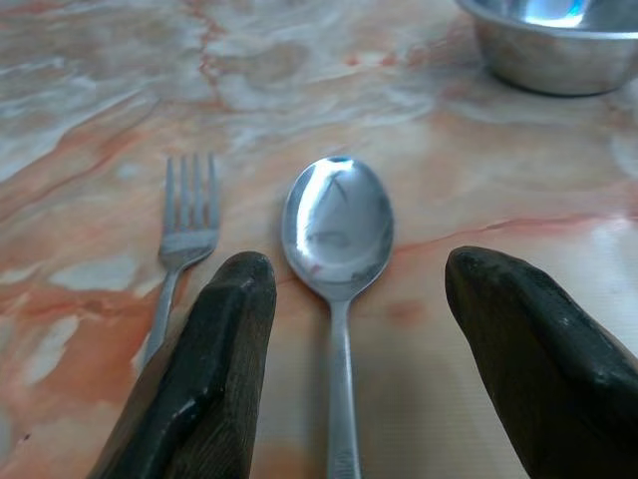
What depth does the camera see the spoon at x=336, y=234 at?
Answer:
Roughly 14.5 cm.
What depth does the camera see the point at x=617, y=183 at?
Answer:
Roughly 15.6 cm.
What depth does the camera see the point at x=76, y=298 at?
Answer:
Roughly 14.4 cm.
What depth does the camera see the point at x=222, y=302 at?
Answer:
Roughly 7.2 cm.
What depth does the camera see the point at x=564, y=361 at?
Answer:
Roughly 5.9 cm.
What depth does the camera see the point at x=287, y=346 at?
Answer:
Roughly 12.2 cm.
